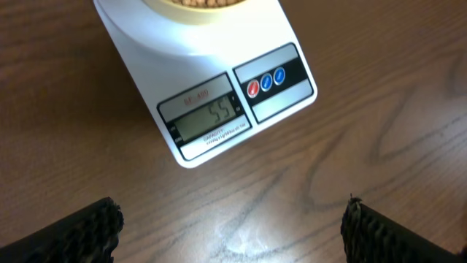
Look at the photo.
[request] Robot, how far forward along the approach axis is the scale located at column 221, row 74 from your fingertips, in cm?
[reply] 13.8
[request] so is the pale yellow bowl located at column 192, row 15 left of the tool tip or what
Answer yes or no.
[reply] Yes
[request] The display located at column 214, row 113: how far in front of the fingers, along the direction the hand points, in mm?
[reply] 123
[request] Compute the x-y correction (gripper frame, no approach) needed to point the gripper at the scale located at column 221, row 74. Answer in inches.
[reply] 0.5 left; 1.0 up
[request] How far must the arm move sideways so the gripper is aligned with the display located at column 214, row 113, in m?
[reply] 0.018 left
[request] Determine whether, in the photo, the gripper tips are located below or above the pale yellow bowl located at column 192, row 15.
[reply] Below
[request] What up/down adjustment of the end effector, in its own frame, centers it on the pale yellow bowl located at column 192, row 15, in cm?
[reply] 7.2 up
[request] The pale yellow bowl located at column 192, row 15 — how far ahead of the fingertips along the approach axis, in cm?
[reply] 10.0
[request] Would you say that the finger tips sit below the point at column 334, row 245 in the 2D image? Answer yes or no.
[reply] No
